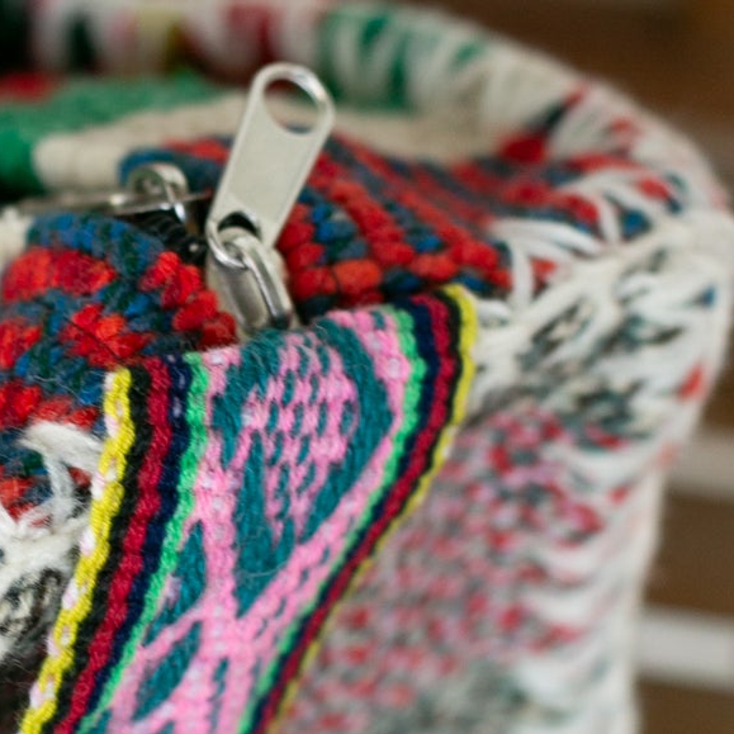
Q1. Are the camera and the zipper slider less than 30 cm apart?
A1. no

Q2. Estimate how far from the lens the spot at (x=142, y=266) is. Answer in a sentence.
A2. The camera is 47.4 cm from the spot at (x=142, y=266).

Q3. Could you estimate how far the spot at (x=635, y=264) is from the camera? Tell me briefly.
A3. About 49.5 cm from the camera.

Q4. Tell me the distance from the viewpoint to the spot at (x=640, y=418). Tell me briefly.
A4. Estimated at 50.9 cm.

